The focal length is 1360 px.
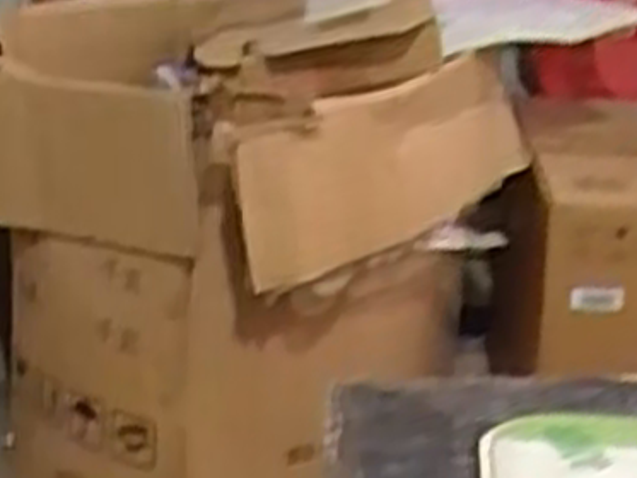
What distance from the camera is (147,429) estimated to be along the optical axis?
1186 millimetres

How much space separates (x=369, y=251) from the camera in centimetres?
115.9

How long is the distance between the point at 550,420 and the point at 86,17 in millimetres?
616

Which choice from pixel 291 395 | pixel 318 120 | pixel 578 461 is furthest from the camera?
pixel 291 395

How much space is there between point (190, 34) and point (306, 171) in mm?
292

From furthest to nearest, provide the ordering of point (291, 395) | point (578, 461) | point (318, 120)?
1. point (291, 395)
2. point (318, 120)
3. point (578, 461)

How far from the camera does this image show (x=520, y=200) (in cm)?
144.1

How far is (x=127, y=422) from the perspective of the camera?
1.199 m

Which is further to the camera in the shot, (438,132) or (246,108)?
(438,132)

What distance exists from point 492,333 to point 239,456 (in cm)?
57.7

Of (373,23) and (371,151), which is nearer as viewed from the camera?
(371,151)

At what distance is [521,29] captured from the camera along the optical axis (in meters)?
1.303

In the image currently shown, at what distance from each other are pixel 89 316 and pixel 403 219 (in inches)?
11.22

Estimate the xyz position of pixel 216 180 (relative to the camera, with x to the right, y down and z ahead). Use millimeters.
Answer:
(-84, -49, 1122)

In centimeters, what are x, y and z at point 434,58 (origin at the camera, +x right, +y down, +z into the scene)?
(10.4, -16.2, 121.5)

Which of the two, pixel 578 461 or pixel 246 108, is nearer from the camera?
pixel 578 461

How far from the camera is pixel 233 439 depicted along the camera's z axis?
1195mm

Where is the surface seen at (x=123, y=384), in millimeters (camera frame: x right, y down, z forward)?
(-168, 126, 1187)

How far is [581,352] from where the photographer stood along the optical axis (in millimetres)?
1317

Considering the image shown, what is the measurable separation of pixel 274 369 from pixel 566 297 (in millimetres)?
295

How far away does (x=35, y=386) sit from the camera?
4.160ft

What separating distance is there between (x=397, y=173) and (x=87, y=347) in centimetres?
31.2

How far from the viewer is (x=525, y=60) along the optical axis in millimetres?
1690
